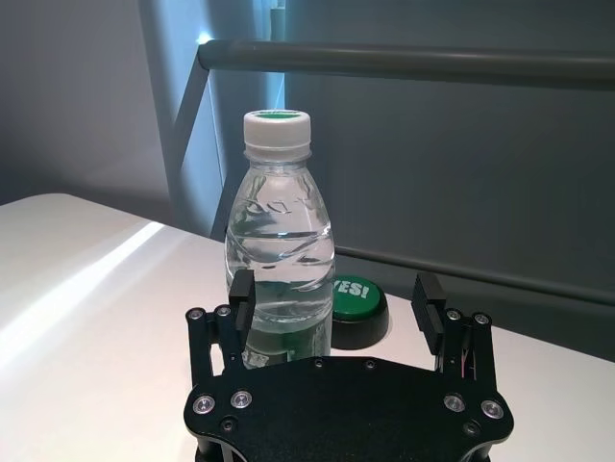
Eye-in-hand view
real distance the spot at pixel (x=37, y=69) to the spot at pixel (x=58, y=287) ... 0.394 meters.
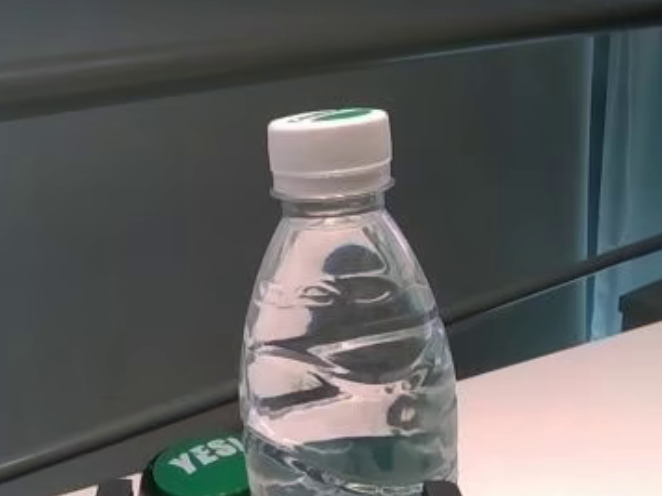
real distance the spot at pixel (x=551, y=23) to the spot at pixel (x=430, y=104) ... 0.223 meters.
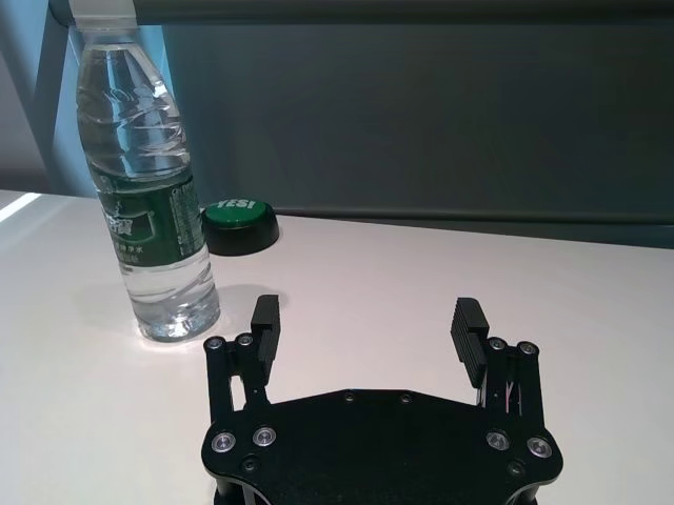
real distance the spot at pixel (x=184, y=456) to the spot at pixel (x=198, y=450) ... 0.008 meters.
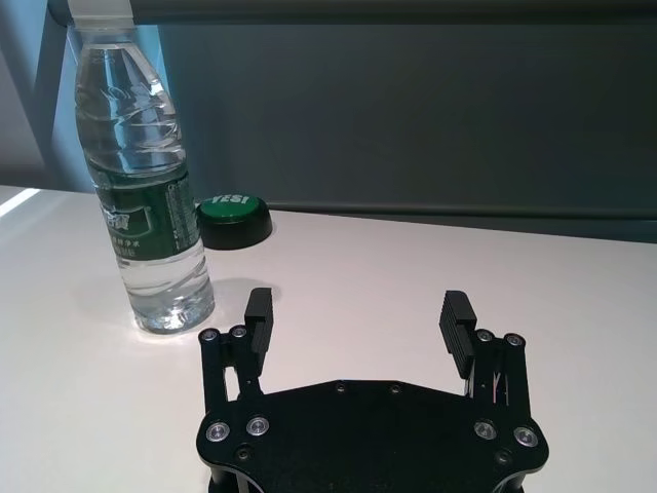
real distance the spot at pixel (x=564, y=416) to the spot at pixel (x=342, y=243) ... 0.254 meters.
